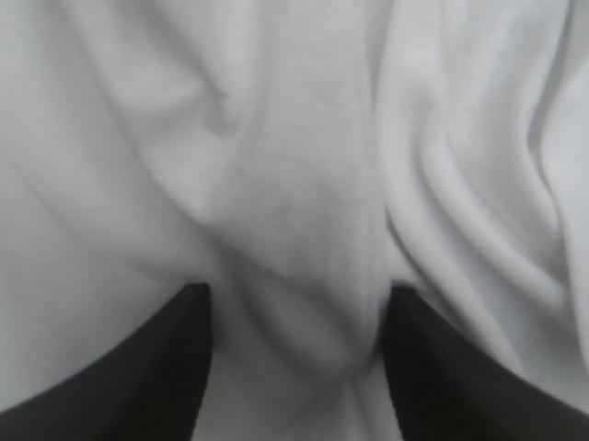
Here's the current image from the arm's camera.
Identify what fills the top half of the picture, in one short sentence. It is a piece of pale grey or white fabric with soft folds.
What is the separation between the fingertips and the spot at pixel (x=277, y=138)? Approximately 0.05 m.
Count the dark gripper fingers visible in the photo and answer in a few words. Two gripper fingers
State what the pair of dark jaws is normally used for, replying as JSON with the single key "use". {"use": "gripping and holding objects"}
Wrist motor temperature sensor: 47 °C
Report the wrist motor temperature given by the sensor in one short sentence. The wrist motor temperature is 47 °C.
